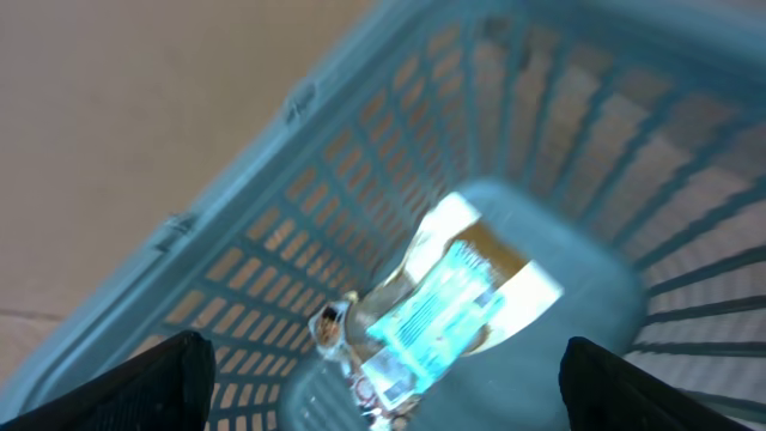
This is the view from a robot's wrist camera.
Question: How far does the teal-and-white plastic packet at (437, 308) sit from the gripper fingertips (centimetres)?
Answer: 29.5 cm

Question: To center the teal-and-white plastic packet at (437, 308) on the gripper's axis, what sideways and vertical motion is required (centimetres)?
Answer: 5.2 cm right, 17.6 cm down

